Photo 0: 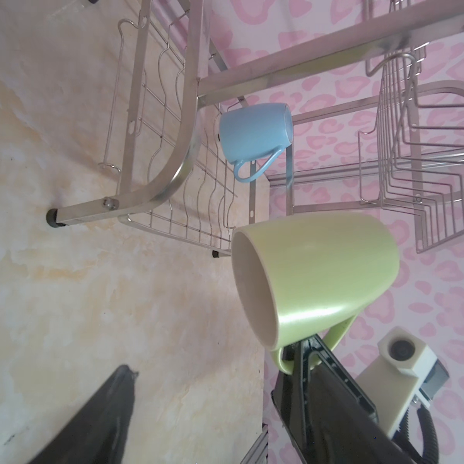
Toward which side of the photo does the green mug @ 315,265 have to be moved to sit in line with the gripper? left
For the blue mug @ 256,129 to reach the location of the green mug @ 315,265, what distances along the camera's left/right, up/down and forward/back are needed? 0.1 in to the right, 6.5 in down and 9.4 in back
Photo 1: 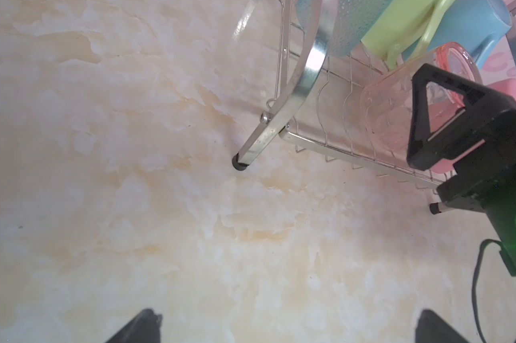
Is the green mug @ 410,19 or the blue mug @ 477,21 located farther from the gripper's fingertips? the blue mug
